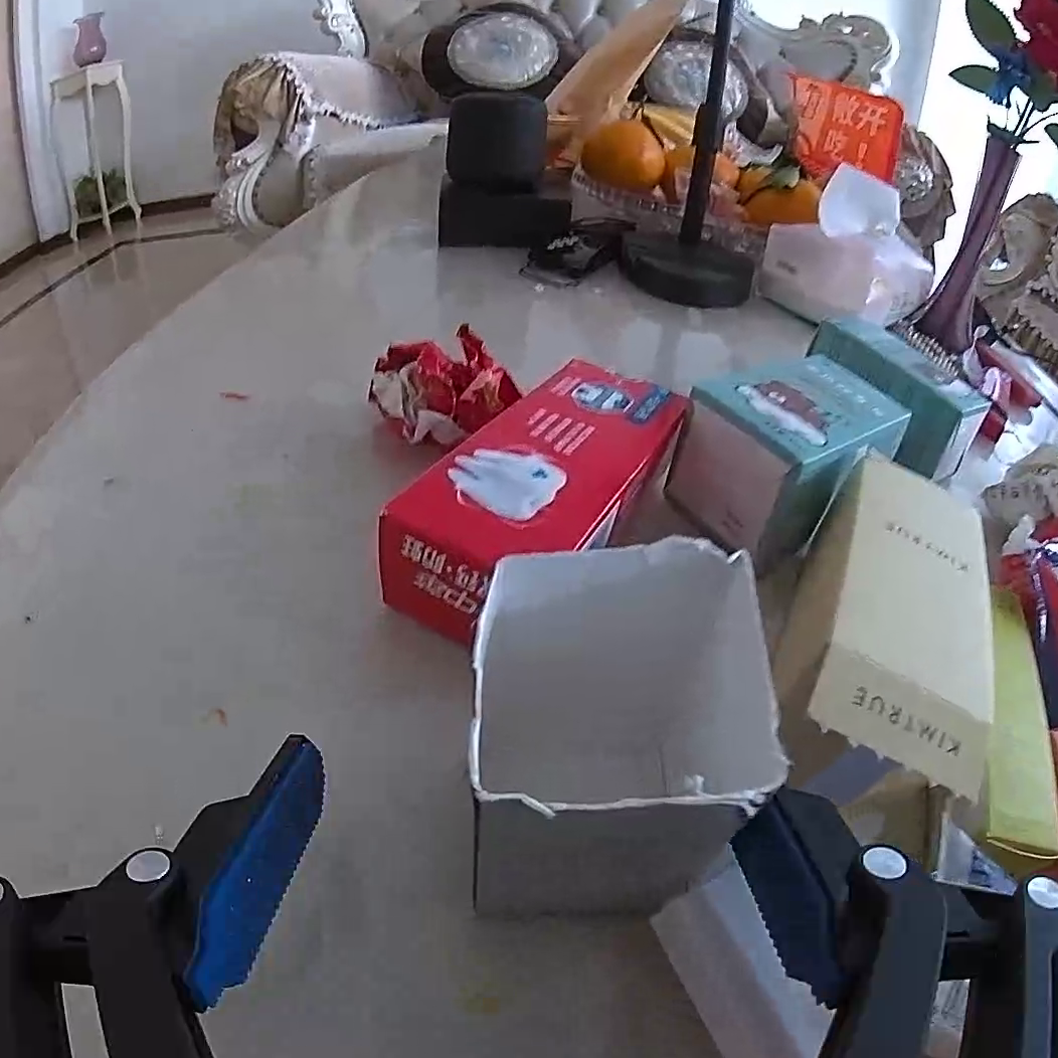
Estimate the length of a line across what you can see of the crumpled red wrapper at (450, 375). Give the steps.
True size ≈ 4.3 cm
Opposite edges: (393, 422), (486, 347)
Size in pixels = √((486 − 393)² + (422 − 347)²) = 119 px
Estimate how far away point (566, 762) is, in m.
0.14
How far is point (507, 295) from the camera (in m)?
0.34
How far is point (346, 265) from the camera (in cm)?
36.7
